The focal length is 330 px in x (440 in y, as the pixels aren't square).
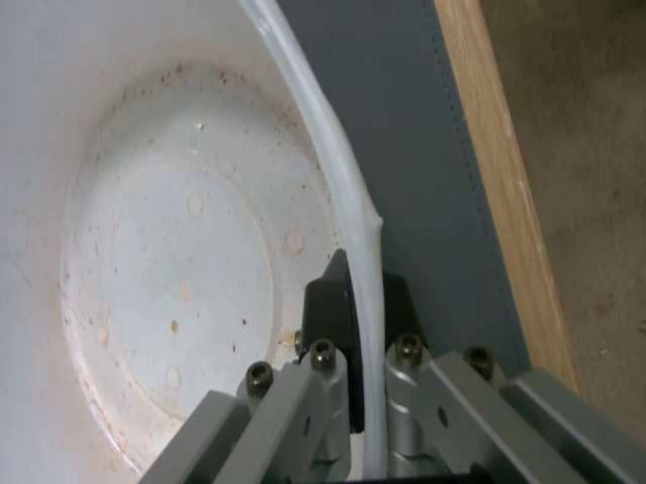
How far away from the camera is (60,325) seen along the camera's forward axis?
200mm

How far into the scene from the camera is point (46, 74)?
0.543 feet

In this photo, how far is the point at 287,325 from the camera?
178 mm

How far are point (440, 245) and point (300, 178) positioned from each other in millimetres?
75

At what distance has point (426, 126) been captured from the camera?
6.30 inches

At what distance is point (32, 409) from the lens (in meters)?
0.187

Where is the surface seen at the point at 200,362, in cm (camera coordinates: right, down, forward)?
(-7.1, 5.3, 19.1)

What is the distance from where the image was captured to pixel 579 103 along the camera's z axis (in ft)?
2.427

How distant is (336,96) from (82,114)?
0.140 m

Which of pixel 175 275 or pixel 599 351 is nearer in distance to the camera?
pixel 175 275

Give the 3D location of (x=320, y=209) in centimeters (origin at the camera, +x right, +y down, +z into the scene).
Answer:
(-0.1, -1.2, 16.8)

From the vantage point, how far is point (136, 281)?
197 mm

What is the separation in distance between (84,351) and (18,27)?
5.35 inches

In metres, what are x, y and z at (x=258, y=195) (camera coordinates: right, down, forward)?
(-0.034, -0.019, 0.178)

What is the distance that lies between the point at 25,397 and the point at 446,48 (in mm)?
265

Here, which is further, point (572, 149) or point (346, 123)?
point (572, 149)

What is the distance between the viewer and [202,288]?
189mm

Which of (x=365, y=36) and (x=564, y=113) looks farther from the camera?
(x=564, y=113)

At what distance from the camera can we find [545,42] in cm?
74.4

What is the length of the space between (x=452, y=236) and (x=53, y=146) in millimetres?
218
